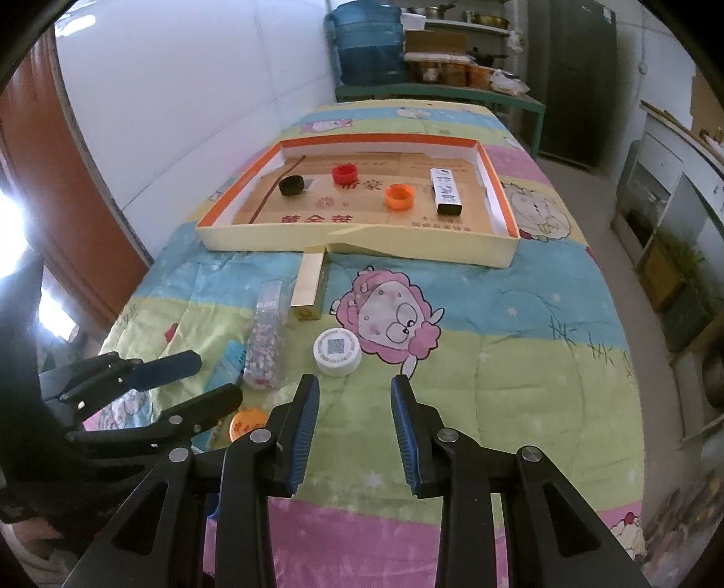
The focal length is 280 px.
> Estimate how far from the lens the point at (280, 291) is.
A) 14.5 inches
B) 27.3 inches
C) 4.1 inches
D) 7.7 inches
D) 7.7 inches
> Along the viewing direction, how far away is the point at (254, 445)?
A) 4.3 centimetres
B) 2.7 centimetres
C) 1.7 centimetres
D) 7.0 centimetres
D) 7.0 centimetres
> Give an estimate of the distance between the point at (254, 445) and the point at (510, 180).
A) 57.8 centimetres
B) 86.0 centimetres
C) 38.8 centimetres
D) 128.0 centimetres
C) 38.8 centimetres
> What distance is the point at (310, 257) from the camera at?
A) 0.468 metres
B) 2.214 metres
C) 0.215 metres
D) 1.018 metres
C) 0.215 metres
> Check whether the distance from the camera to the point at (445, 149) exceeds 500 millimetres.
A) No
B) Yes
A) No
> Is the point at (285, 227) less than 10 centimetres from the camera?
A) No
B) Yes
A) No
